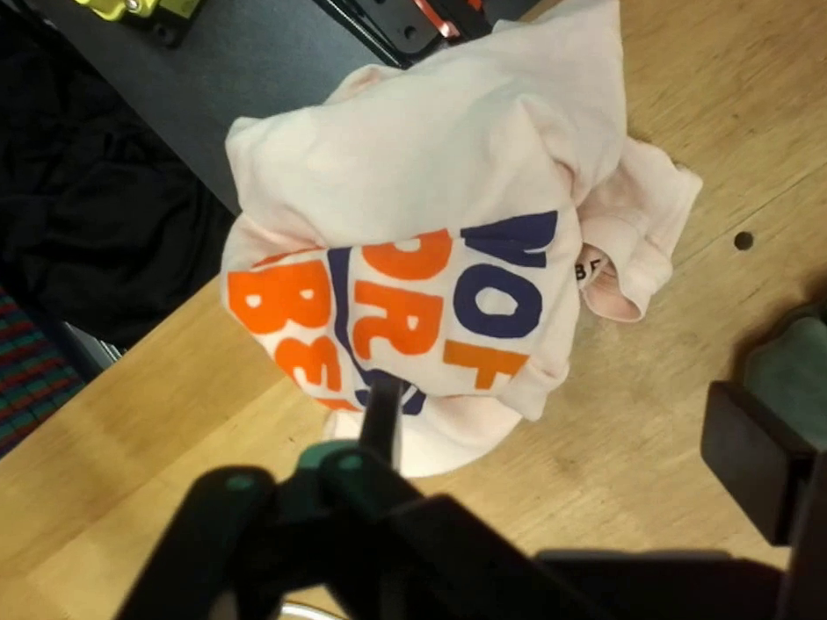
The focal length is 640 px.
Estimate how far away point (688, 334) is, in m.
0.334
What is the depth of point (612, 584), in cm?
9.0
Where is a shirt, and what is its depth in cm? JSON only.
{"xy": [416, 176], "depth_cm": 23.8}
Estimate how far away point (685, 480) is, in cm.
35.4
